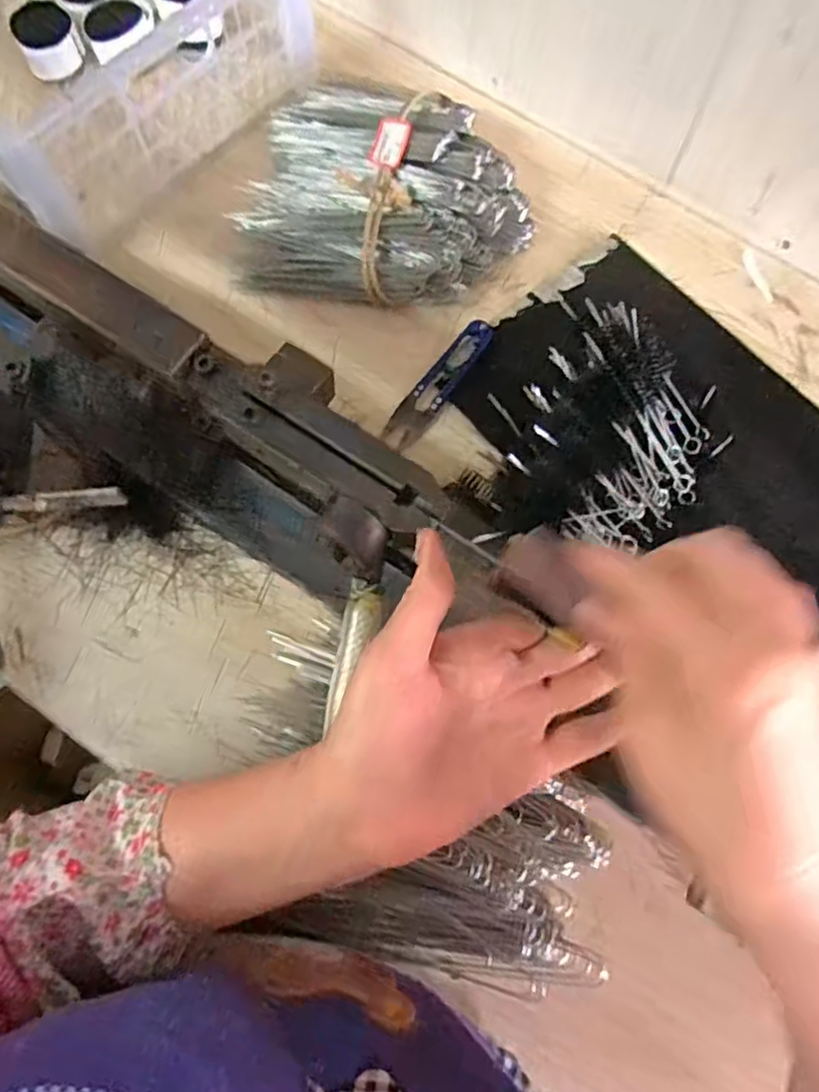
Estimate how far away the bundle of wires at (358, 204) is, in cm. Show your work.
Endpoints: (232, 218), (533, 218)
True size ≈ 23.3 cm
Apparent size = 533 − 232 = 301 px
Focal length ≈ 650 px
Depth = focal length × true size / apparent size = 650 × 23.3 / 301 = 50.3 cm
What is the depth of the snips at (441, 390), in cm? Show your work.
Endpoints: (488, 324), (388, 446)
True size ≈ 11.7 cm
Apparent size = √((488 − 388)² + (446 − 324)²) = 158 px
Depth = focal length × true size / apparent size = 650 × 11.7 / 158 = 48.1 cm
